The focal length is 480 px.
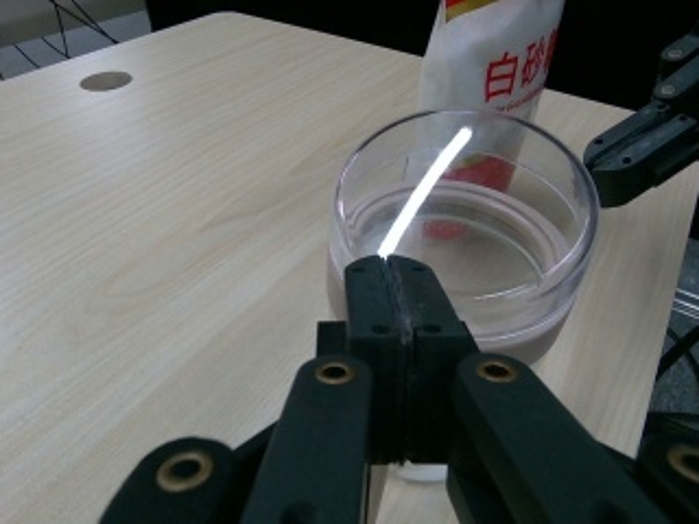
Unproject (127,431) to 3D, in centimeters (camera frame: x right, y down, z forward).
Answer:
(-9.5, 7.2, 20.1)

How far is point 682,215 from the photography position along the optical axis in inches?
12.88

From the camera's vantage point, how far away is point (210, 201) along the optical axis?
320 mm

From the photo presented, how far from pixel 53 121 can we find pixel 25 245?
6.39 inches

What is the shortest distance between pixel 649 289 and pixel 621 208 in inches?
3.08

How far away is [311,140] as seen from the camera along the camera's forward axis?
0.386m

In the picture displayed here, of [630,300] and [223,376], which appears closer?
[223,376]

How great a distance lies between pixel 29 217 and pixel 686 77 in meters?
0.375

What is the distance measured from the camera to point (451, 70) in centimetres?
21.5

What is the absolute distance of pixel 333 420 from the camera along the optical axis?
6.2cm

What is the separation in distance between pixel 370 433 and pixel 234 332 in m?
0.188

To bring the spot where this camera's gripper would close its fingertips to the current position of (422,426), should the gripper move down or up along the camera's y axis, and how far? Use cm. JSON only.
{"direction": "down", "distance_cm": 2.1}

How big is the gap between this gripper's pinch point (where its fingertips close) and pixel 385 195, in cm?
6.3

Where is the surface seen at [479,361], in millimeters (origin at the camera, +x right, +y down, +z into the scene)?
(20, 15, 74)

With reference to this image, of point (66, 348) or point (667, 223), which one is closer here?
point (66, 348)

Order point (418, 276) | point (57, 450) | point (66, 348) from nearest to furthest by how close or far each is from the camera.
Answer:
point (418, 276) < point (57, 450) < point (66, 348)

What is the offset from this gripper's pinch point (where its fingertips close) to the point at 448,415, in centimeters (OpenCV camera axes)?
(0.8, 1.9, -3.3)

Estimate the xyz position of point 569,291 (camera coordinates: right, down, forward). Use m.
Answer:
(0.057, 0.008, 0.123)

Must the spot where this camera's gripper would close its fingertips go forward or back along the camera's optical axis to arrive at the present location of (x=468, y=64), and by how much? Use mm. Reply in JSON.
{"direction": "forward", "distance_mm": 99}

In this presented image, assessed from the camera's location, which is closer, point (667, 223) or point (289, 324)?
point (289, 324)

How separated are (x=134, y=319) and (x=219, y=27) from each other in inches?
18.27

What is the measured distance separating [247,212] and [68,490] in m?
0.183

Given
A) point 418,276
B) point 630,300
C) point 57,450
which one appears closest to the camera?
point 418,276

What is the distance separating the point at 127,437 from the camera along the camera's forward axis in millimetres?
199

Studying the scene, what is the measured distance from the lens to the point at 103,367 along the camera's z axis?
22.4 cm

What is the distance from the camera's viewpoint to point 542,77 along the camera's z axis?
24.5cm

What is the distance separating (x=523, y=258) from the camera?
0.159 metres
